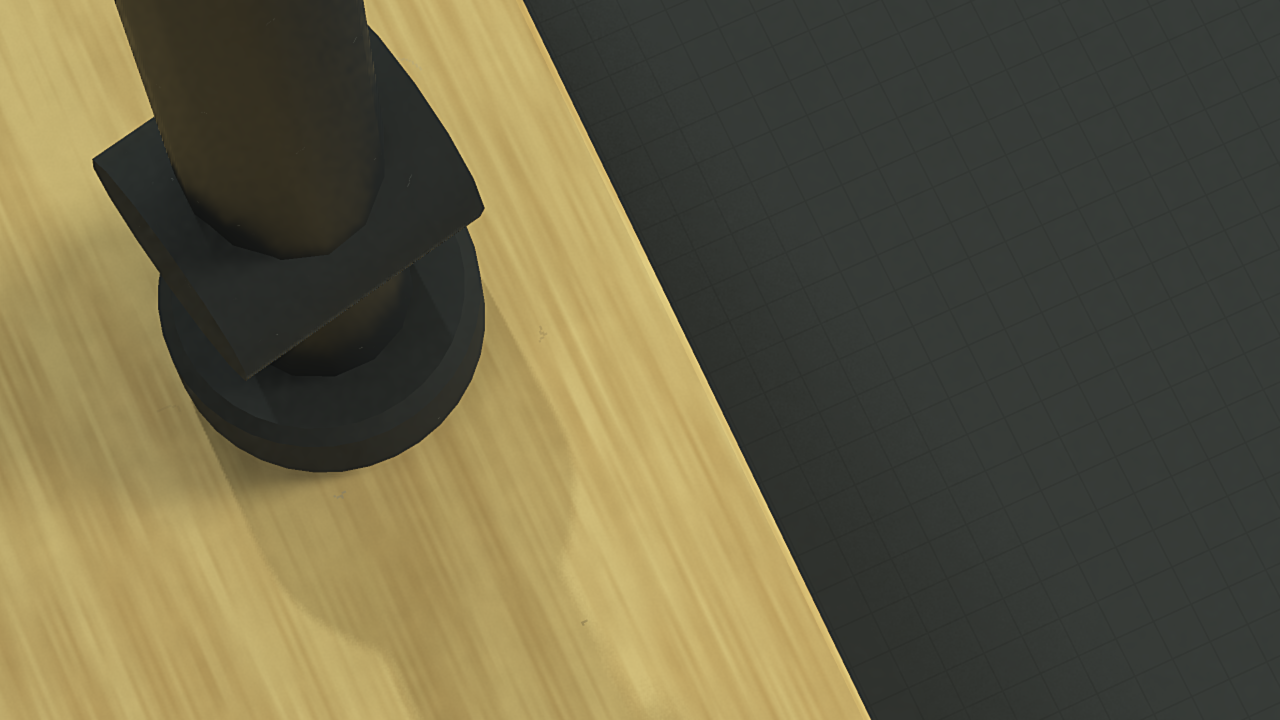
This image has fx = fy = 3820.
**Range to the spot at pixel 721,392 in inches? No need to be exact.**
75 inches.

**At what distance from the camera does the spot at pixel 134,113 appear in inches? No need to be exact.**
42 inches.

**Can you tell how far the spot at pixel 194,327 is from the camera in inches? No need to be exact.**
40 inches.

